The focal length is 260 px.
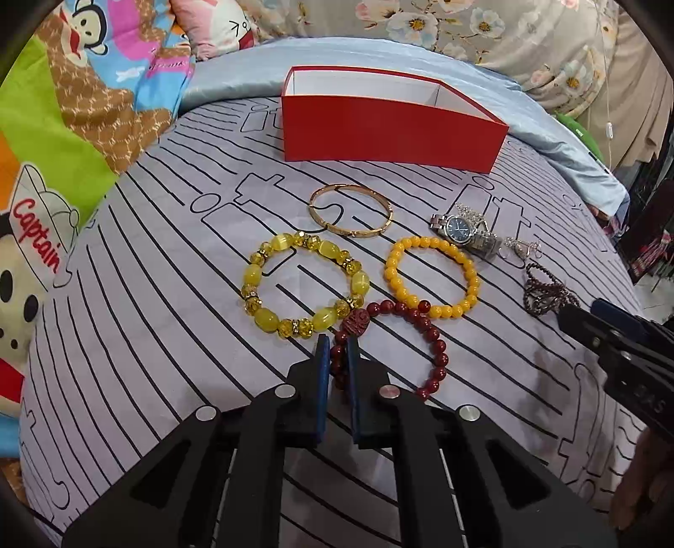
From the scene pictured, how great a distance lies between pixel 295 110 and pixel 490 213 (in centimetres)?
19.0

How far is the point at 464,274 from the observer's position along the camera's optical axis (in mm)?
161

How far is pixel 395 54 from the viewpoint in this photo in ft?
2.198

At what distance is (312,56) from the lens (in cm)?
48.1

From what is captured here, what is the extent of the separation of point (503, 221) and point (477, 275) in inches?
3.18

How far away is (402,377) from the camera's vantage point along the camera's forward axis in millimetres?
121

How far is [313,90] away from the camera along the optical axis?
301mm

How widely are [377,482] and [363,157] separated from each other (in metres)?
0.241

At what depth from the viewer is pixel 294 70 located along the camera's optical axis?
0.274 metres

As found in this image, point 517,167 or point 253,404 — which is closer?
point 253,404

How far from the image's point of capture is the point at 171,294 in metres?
0.136

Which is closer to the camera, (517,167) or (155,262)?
(155,262)

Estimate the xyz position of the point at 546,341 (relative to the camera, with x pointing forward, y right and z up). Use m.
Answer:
(0.132, 0.146, -0.047)

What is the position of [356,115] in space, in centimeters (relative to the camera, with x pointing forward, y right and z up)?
(18.2, 1.6, 12.8)

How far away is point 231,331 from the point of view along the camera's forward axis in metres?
0.128

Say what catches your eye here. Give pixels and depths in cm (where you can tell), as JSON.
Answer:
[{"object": "yellow crystal bracelet", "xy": [305, 287]}, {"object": "dark red bead bracelet", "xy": [426, 332]}, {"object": "cartoon monkey blanket", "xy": [63, 126]}, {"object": "red box", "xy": [391, 124], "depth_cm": 19.0}, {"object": "orange bead bracelet", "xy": [431, 278]}, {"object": "gold bangle", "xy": [350, 210]}]

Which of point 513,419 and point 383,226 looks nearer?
point 513,419

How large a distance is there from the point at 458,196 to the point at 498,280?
0.089 meters
